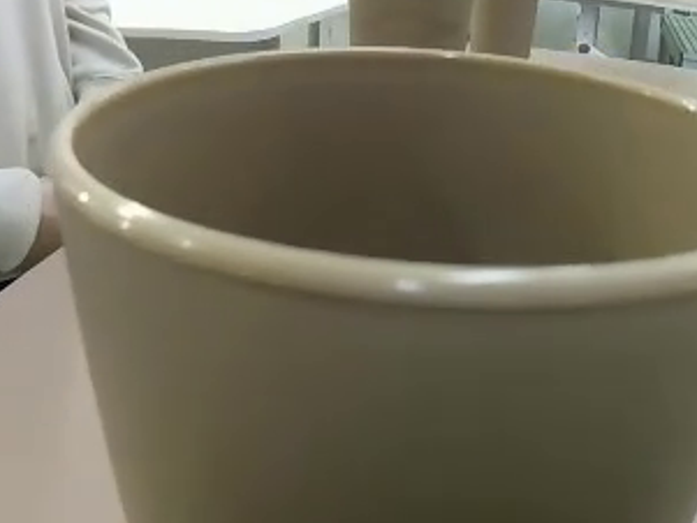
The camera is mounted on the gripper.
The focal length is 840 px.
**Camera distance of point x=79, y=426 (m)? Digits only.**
0.300

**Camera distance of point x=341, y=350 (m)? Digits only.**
0.060

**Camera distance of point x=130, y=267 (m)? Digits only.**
0.064

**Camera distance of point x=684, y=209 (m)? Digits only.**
0.102

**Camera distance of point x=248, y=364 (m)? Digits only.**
0.063

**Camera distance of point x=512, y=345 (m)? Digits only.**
0.059

